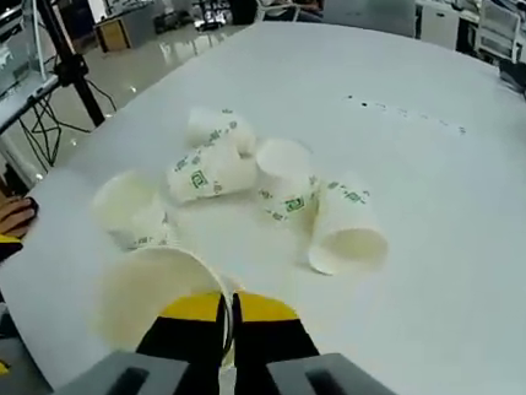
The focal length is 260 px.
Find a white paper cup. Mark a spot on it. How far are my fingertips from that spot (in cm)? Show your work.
Where the fingertips would meet: pixel (248, 272), depth ≈ 12.8 cm
White paper cup: pixel (207, 125), depth ≈ 33.7 cm
Ahead = object depth - fingertip depth = 33.7 - 12.8 = 20.9 cm
Right of the fingertips ≈ -3.7 cm
Down from the fingertips ≈ -11.1 cm
Straight-line distance = √(ahead² + right² + down²) = √(20.9² + (-3.7)² + (-11.1)²) = 24.0 cm
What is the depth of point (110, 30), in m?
4.063
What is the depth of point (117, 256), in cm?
27.5
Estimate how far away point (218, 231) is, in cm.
28.0
